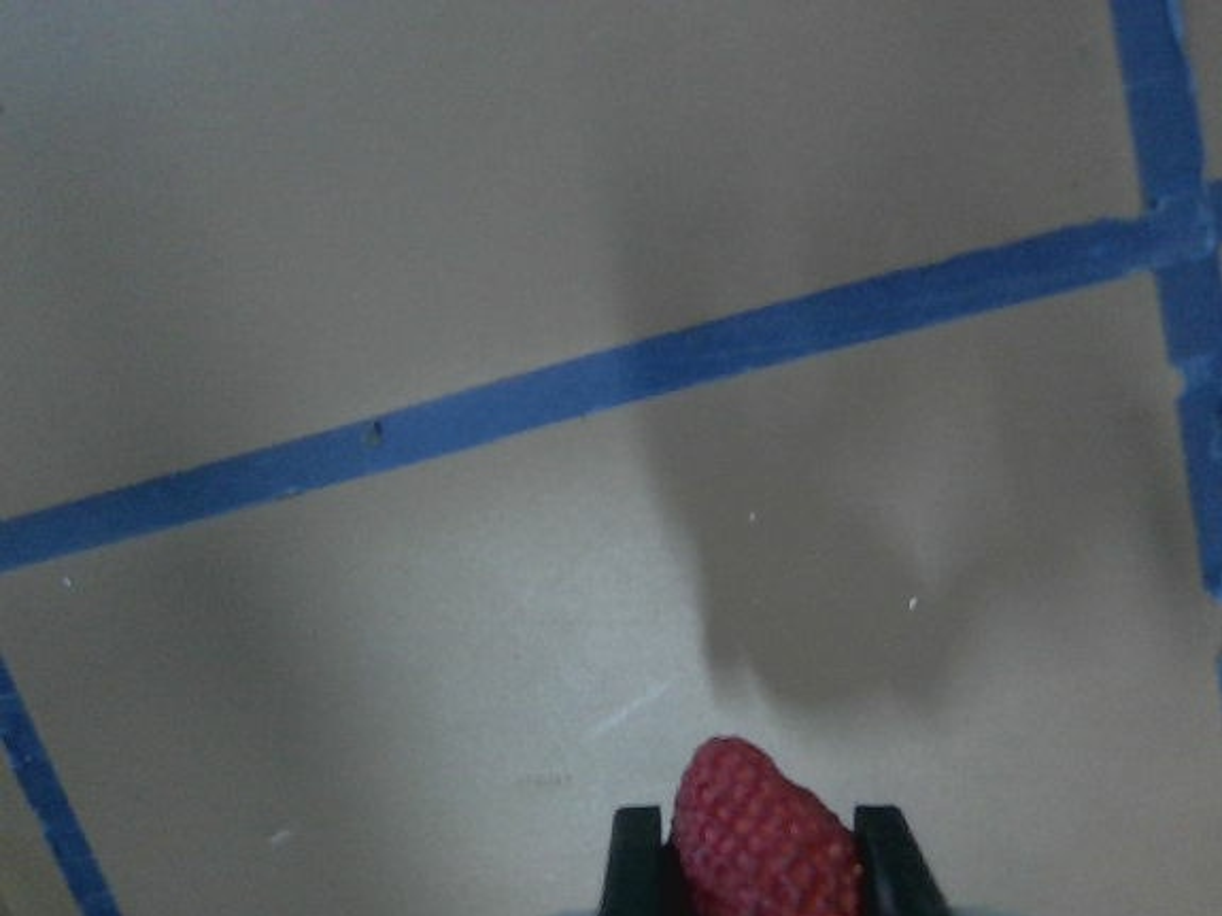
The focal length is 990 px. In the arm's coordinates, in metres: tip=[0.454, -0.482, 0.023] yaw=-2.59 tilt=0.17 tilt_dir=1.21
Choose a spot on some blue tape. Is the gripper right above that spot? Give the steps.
Blue tape: pixel (30, 764)
Going straight down, the gripper lands at: (758, 868)
Offset right in the image: about -0.155 m
Offset up in the image: about -0.001 m
Image right, in the arm's axes = (cos(yaw), sin(yaw)) = (cos(-2.59), sin(-2.59)) = (-0.852, -0.524)
Image up, in the arm's axes = (-sin(yaw), cos(yaw)) = (0.524, -0.852)
Move = offset right * image right + offset up * image up = -0.155 * (-0.852, -0.524) + (-0.001) * (0.524, -0.852) = (0.132, 0.082) m
Target = tip + move = (0.454, -0.482) + (0.132, 0.082) = (0.586, -0.400) m
Distance to move = sqrt(0.132^2 + 0.082^2) = 0.155 m
Lined up (within 0.02 m)? 0.155 >= 0.02, so no
